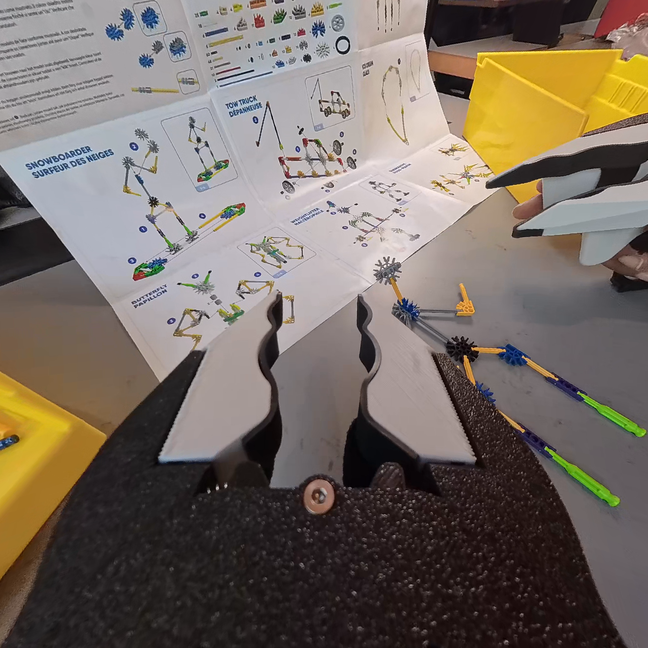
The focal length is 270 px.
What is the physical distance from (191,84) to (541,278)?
384 millimetres

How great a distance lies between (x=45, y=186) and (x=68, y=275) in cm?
7.9

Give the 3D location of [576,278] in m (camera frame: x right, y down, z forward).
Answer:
(0.239, -0.043, 0.258)

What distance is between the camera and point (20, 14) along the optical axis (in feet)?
0.596

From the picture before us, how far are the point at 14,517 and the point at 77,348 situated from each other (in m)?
0.133

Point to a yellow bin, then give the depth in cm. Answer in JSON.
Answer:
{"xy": [519, 115], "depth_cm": 32.5}

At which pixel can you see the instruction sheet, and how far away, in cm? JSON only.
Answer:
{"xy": [196, 168], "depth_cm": 28.8}

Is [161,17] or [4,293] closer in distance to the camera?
[161,17]

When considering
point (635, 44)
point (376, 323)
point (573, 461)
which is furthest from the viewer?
point (635, 44)

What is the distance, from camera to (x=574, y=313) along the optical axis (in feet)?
0.762

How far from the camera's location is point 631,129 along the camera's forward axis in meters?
0.186

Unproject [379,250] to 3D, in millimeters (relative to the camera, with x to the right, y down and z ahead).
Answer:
(59, -78, 289)

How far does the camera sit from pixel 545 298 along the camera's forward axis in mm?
244

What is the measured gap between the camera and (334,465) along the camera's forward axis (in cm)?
16.3

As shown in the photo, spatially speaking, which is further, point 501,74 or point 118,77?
point 501,74

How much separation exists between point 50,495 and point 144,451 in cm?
12.8

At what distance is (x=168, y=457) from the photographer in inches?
2.46

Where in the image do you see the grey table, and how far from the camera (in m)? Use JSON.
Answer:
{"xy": [87, 333], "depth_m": 0.225}

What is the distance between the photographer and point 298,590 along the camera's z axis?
0.135 ft

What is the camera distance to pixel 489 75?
380 millimetres
